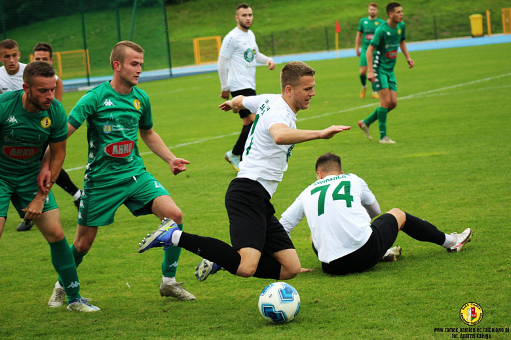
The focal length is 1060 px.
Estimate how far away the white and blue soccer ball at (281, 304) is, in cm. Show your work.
Opposite edges: (258, 302), (300, 302)
Physical size ≈ 29.3 cm
Size in pixels = 300 − 258 = 42 px
Distance = focal length × physical size / size in pixels = 1060 × 29.3 / 42 = 739.5 cm
